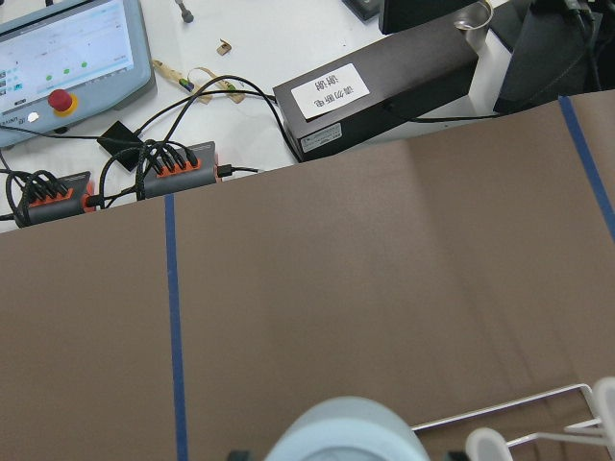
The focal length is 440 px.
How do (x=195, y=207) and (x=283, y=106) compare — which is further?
(x=283, y=106)

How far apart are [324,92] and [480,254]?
257 millimetres

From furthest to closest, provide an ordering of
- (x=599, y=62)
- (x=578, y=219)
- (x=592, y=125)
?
(x=599, y=62) > (x=592, y=125) > (x=578, y=219)

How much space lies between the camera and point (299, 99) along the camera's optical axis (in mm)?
518

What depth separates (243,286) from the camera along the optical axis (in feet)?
1.358

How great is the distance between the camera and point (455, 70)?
0.506 metres

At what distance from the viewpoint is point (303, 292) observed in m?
0.404

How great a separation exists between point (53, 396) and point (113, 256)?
0.137 metres

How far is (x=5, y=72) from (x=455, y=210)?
67.8 centimetres

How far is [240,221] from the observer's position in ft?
1.433

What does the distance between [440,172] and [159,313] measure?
0.974 feet

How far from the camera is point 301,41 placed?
0.635 meters

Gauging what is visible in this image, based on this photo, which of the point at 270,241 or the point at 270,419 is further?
the point at 270,241

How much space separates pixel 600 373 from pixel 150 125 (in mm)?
587

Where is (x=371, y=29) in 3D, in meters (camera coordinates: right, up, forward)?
(0.088, 0.281, 0.624)

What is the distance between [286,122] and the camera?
20.56 inches

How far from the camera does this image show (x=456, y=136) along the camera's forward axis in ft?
1.419

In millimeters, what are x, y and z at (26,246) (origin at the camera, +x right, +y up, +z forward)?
(-296, -18, 464)

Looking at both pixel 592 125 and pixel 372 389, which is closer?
pixel 372 389

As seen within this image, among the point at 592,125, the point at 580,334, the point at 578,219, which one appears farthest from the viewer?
the point at 592,125

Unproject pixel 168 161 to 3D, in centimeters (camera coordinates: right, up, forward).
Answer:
(-17.2, 8.3, 54.6)

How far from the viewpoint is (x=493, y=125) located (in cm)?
43.1

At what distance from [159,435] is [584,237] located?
0.403 metres
